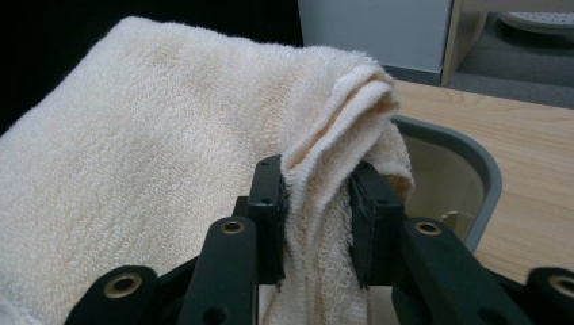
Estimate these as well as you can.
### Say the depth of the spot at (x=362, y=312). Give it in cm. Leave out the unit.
8.5

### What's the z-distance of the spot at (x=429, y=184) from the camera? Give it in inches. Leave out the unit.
7.4

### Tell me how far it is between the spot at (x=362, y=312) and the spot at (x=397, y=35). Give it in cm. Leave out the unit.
134.8

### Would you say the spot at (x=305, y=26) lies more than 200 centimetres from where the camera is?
No.

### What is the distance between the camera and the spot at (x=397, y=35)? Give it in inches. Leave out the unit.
48.2

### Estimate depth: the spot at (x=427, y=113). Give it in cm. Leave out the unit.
31.5

